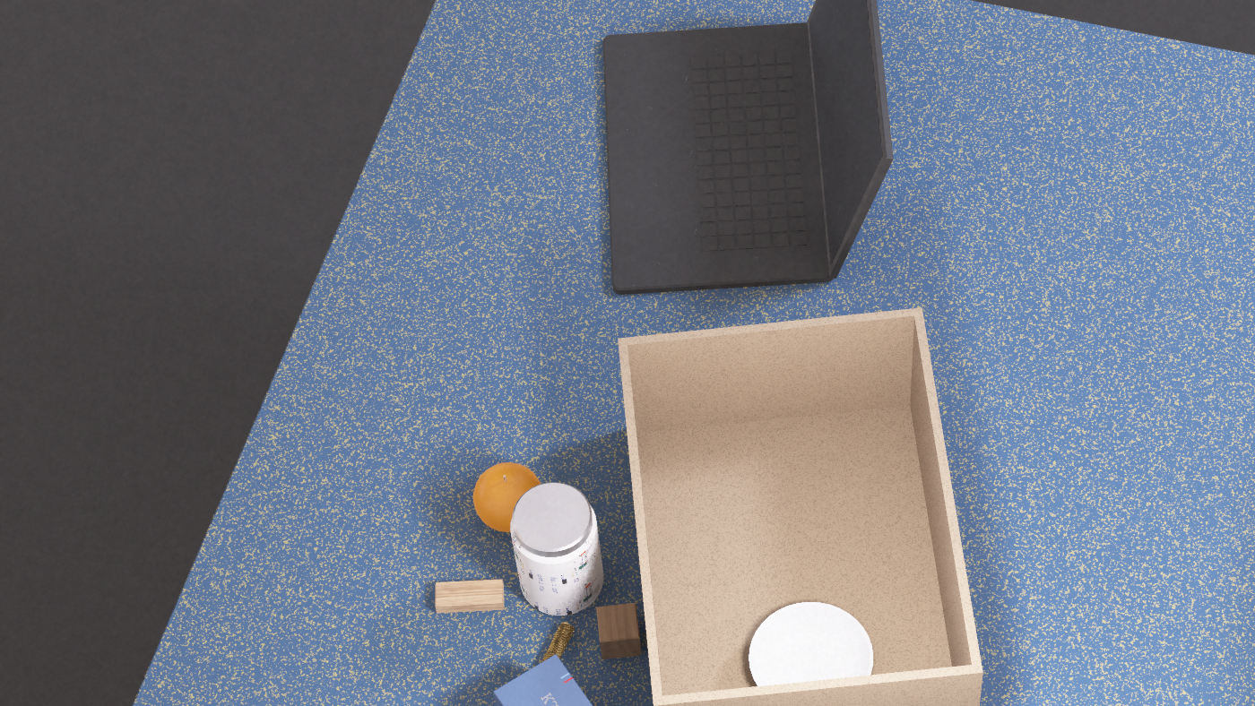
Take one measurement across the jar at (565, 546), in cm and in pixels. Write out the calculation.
Actual size ≈ 8.2 cm
Edges: (514, 554), (599, 542)
Size in the image = √((599 − 514)² + (554 − 542)²) = 86 px
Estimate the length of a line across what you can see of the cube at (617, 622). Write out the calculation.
Actual size ≈ 5.2 cm
Edges: (615, 604), (621, 657)
Size in the image = √((621 − 615)² + (657 − 604)²) = 53 px
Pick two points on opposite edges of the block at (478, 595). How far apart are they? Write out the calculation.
Actual size ≈ 6.7 cm
Edges: (436, 597), (503, 594)
Size in the image = √((503 − 436)² + (597 − 594)²) = 67 px
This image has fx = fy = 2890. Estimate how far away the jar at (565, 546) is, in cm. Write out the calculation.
Distance = focal length × actual size ÷ size in the image = 2890 × 8.2 ÷ 86 = 275.6 cm
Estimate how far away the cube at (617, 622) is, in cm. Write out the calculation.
Distance = focal length × actual size ÷ size in the image = 2890 × 5.2 ÷ 53 = 283.5 cm
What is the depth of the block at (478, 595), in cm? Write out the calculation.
Distance = focal length × actual size ÷ size in the image = 2890 × 6.7 ÷ 67 = 289.0 cm
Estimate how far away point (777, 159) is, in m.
3.135
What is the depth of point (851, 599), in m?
2.850
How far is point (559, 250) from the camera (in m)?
3.102
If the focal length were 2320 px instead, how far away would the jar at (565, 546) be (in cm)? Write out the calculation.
Distance = focal length × actual size ÷ size in the image = 2320 × 8.2 ÷ 86 = 221.2 cm
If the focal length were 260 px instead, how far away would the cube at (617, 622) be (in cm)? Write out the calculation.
Distance = focal length × actual size ÷ size in the image = 260 × 5.2 ÷ 53 = 25.5 cm
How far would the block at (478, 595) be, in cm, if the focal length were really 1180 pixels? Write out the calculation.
Distance = focal length × actual size ÷ size in the image = 1180 × 6.7 ÷ 67 = 118.0 cm
